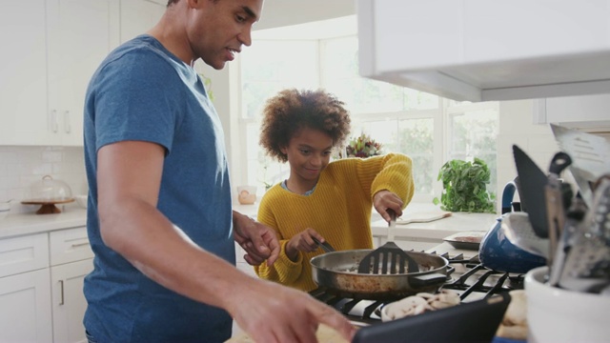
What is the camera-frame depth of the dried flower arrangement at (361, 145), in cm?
371.3
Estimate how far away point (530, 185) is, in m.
0.65
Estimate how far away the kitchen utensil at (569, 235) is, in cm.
46.9
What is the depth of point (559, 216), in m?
0.48
